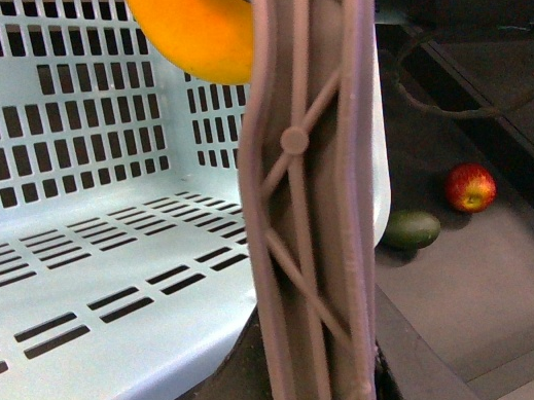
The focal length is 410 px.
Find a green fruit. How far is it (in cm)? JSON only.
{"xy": [412, 229], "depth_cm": 60.8}
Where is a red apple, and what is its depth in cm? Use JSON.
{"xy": [470, 187], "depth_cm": 67.9}
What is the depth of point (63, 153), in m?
0.379
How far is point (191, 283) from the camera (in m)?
0.208
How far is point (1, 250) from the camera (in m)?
0.272
